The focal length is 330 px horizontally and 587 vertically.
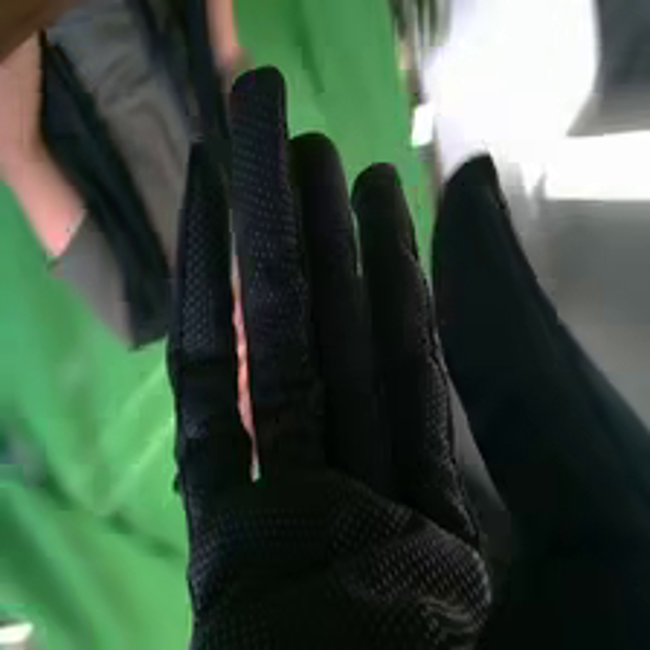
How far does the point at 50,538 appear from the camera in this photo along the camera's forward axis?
118.0 centimetres

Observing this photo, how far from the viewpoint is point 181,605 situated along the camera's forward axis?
4.656 ft

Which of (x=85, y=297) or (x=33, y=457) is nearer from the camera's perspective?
(x=85, y=297)

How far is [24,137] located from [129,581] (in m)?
1.10

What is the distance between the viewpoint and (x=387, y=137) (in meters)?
1.50

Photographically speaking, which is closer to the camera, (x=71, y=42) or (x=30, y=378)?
(x=71, y=42)

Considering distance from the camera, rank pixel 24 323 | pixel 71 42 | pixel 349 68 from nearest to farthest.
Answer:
pixel 71 42
pixel 24 323
pixel 349 68

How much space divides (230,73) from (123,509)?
3.485 feet

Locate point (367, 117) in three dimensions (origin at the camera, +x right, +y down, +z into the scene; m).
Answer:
(0.172, -0.509, 1.443)

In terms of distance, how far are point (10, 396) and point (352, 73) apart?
1402mm

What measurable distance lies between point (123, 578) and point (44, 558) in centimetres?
25.8

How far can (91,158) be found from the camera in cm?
63.9

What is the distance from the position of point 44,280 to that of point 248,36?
831mm

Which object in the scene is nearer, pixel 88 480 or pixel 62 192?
pixel 62 192

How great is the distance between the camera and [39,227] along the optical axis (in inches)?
24.99

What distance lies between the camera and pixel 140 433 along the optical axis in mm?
1247

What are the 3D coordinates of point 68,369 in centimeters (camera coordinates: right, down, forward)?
(-90.5, 9.2, 113.1)

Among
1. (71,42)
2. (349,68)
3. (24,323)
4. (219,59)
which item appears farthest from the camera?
(349,68)

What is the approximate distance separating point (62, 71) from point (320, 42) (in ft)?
3.04

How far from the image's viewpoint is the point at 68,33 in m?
0.58

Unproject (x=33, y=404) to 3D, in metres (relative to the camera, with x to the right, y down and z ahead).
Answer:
(-1.003, 0.157, 1.107)

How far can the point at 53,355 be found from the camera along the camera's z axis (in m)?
1.11

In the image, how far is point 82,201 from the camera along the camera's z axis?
648 millimetres
